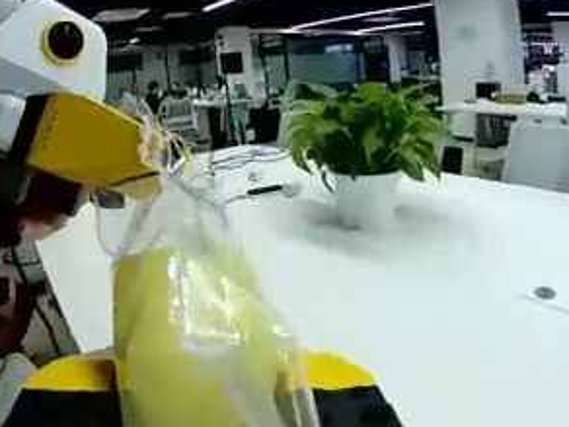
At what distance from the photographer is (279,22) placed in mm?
5656

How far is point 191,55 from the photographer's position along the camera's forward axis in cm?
579.6

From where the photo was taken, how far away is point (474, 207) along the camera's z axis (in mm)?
951

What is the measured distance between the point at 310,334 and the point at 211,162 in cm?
126.1

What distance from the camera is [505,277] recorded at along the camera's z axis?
0.629 meters

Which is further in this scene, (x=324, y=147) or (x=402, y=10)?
(x=402, y=10)

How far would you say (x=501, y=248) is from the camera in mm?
731

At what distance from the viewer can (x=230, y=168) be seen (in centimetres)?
155.2

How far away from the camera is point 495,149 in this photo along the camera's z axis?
4008mm

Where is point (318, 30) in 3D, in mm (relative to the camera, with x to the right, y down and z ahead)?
(583, -2647, 5601)

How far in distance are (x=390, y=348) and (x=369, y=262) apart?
0.845 feet

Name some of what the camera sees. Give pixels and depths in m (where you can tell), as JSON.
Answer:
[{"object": "clear plastic bag", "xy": [248, 295]}, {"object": "potted plant", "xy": [365, 143], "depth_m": 0.759}, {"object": "white table", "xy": [550, 353]}, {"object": "yellow silicone block", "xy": [184, 412]}]

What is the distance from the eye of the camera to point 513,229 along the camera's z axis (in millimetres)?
808

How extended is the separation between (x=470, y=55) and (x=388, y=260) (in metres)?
4.907

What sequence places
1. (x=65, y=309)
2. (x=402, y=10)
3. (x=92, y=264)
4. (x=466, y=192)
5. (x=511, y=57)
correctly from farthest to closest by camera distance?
(x=402, y=10)
(x=511, y=57)
(x=466, y=192)
(x=92, y=264)
(x=65, y=309)

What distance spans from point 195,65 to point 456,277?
19.470 feet

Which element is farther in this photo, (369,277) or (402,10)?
(402,10)

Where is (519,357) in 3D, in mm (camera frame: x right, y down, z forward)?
(310, 188, 445)
